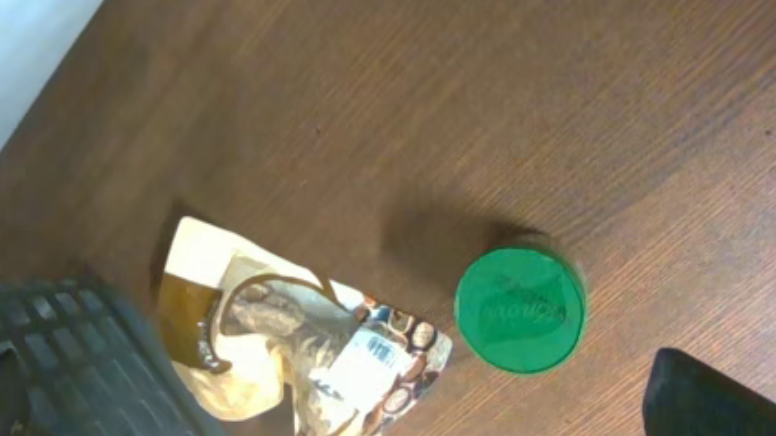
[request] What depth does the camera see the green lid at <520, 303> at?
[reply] ~31 cm
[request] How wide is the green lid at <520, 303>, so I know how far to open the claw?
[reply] ~6 cm
